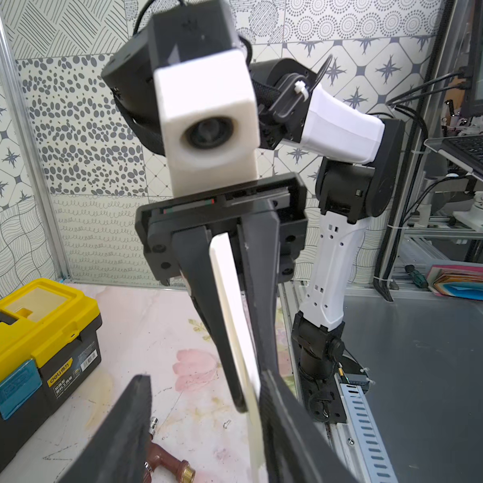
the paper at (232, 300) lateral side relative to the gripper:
right
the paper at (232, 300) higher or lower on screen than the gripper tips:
higher
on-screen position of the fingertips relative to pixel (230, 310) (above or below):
below
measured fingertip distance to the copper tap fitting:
441 mm
